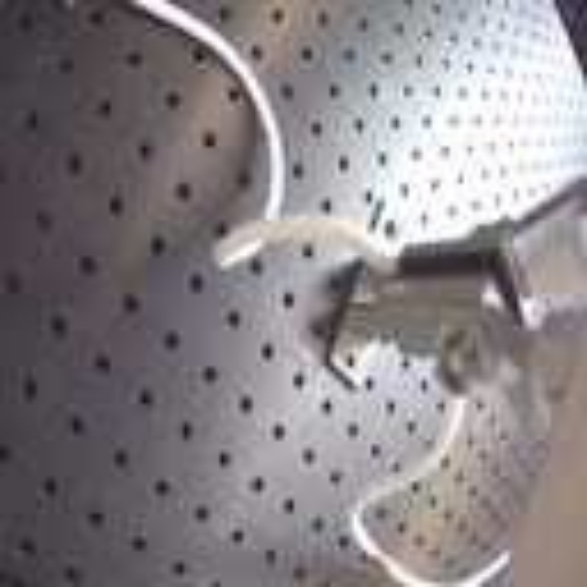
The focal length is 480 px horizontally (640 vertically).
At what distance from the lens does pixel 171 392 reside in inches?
8.96

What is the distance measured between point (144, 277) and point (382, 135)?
0.573 feet

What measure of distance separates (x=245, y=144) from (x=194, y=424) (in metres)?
0.11

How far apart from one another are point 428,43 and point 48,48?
271mm

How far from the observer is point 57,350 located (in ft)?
0.64

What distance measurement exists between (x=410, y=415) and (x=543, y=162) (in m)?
0.28

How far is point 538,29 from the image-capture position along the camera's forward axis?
463 mm

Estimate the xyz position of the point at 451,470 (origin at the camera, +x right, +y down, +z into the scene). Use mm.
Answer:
(122, 103, 361)

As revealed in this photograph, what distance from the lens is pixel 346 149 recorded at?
292mm

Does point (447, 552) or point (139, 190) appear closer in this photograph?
point (139, 190)

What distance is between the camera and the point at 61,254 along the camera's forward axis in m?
0.20

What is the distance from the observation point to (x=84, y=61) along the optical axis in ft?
0.65

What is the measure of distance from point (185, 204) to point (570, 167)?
0.47 m

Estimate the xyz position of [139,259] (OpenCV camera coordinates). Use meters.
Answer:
(-0.074, -0.013, 0.218)

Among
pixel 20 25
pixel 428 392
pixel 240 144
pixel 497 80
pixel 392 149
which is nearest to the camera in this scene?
pixel 20 25

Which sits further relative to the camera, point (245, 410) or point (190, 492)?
point (245, 410)

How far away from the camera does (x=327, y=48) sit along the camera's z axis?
28.3cm

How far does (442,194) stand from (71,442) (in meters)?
0.28

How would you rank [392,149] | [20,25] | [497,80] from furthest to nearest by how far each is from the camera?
[497,80], [392,149], [20,25]

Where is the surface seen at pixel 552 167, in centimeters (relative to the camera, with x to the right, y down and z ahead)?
(27.8, -10.7, 47.1)

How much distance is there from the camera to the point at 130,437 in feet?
0.70

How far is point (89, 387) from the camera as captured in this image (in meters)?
0.20

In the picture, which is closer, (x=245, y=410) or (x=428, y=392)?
(x=245, y=410)
